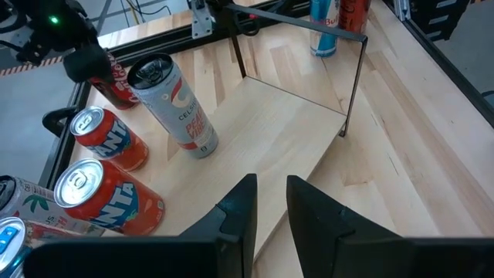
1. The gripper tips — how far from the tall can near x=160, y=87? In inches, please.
I estimate 7.9 in.
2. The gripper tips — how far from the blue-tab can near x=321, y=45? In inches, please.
I estimate 17.6 in.
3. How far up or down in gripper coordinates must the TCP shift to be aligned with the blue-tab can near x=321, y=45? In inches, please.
The gripper should go 2.5 in up.
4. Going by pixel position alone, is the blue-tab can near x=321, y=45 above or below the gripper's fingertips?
The blue-tab can near x=321, y=45 appears above the gripper's fingertips in the image.
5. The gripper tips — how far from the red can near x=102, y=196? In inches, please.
I estimate 8.4 in.
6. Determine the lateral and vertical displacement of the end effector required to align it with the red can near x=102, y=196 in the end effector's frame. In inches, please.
Go 6.2 in left and 3.2 in down.
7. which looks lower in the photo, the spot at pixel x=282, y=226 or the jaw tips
In the photo, the spot at pixel x=282, y=226 appears lower than the jaw tips.
